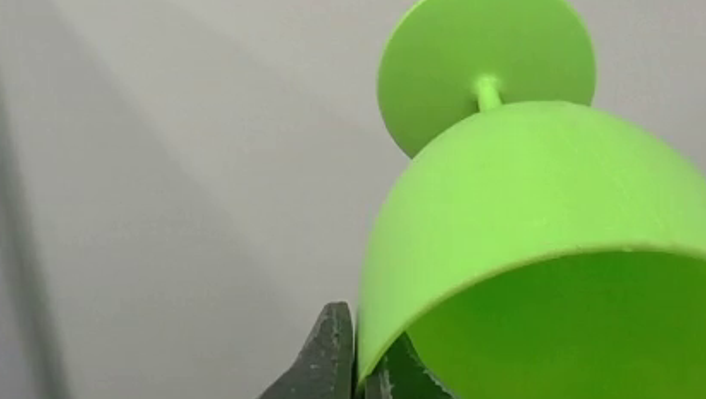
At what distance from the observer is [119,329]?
94.2 cm

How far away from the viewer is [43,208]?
934mm

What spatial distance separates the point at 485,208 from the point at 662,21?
0.52 meters

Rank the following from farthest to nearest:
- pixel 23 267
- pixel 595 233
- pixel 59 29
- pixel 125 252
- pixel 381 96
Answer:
pixel 23 267 → pixel 125 252 → pixel 59 29 → pixel 381 96 → pixel 595 233

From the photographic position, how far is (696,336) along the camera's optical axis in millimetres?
151

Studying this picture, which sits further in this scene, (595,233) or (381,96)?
(381,96)

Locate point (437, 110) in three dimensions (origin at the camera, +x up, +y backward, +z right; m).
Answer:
(0.030, -0.254, 0.029)

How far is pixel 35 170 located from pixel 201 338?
0.962 ft

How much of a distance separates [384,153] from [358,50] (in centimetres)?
9.8

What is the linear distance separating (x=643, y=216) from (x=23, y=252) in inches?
38.35

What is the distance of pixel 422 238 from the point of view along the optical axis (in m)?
0.12

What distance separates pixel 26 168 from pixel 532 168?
0.91m

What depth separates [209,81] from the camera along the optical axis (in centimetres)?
77.0

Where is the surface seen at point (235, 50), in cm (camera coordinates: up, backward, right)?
(14.7, -74.6, -11.6)

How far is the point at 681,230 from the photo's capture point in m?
0.10

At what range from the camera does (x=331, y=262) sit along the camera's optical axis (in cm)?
77.0

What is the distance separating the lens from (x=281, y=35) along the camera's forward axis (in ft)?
2.35

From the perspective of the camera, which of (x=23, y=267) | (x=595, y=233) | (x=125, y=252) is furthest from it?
(x=23, y=267)

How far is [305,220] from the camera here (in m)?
0.77

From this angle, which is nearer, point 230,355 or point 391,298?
point 391,298

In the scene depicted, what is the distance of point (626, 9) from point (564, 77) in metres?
0.38

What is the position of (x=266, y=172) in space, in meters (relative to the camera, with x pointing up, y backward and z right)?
(0.028, -0.772, -0.089)

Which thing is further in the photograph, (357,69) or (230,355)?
(230,355)
